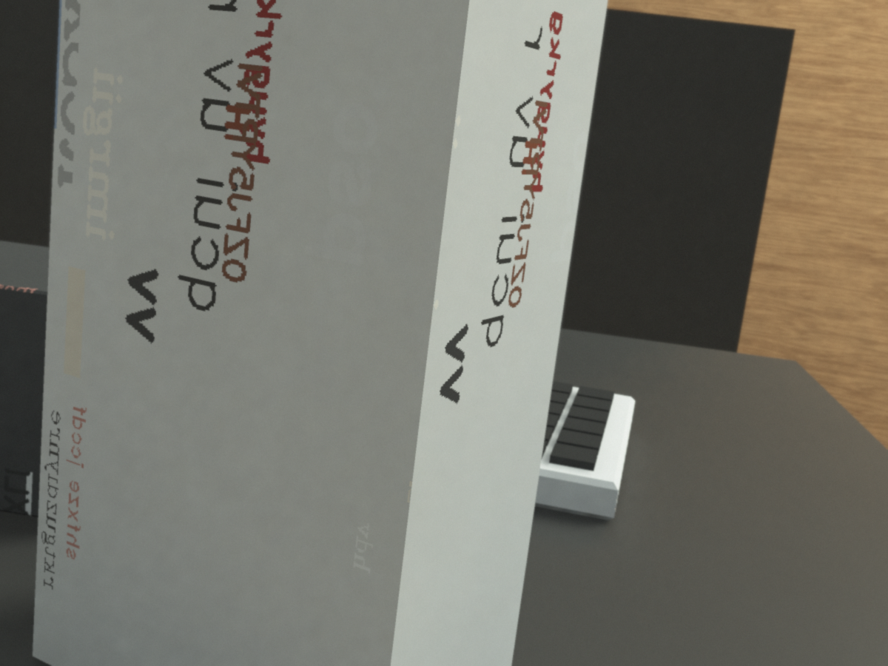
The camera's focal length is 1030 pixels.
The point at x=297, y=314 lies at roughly 184 millimetres from the camera.
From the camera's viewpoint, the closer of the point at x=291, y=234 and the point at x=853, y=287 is the point at x=291, y=234.
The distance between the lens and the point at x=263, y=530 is 194 millimetres.
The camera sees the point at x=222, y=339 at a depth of 193 millimetres.
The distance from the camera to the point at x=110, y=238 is 204 millimetres.
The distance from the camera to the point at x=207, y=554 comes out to 202 millimetres.
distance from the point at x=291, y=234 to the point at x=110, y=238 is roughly 44 millimetres
